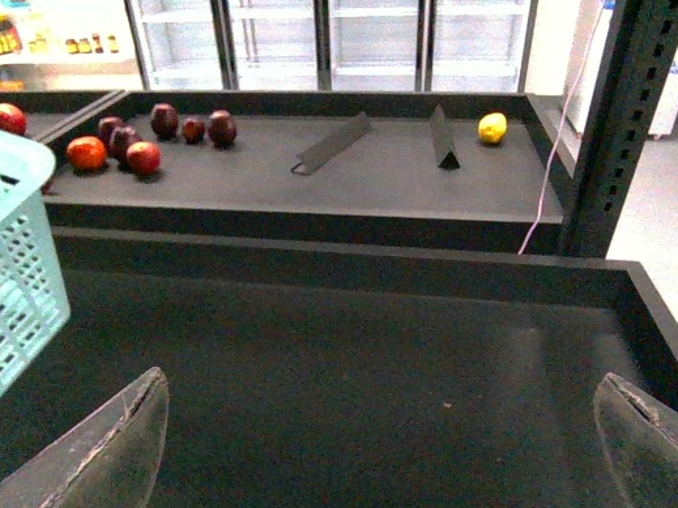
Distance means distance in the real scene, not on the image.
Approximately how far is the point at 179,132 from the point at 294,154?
38.4 centimetres

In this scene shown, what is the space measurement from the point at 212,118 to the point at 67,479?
1.35 m

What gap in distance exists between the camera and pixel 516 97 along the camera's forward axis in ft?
4.74

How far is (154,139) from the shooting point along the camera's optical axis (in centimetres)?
141.6

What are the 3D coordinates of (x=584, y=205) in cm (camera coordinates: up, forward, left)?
(7.0, 75.2, -35.5)

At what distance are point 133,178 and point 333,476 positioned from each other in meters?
0.90

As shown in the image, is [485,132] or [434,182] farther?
[485,132]

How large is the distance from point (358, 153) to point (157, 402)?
1229 millimetres

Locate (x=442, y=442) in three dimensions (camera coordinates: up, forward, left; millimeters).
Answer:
(-211, 573, -115)

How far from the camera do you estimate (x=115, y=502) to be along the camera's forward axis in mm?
79

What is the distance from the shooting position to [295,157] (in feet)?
4.20

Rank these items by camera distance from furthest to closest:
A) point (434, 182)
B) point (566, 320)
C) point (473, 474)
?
point (434, 182)
point (566, 320)
point (473, 474)

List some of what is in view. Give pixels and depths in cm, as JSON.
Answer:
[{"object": "black slotted post", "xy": [618, 97], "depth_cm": 65.9}, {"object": "yellow lemon", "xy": [490, 127], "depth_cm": 131.5}]

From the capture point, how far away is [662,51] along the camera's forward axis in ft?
2.00

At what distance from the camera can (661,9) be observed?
588 millimetres

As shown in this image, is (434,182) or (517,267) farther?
(434,182)

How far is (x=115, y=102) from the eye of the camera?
149.9 cm

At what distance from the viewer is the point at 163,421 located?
0.330 ft
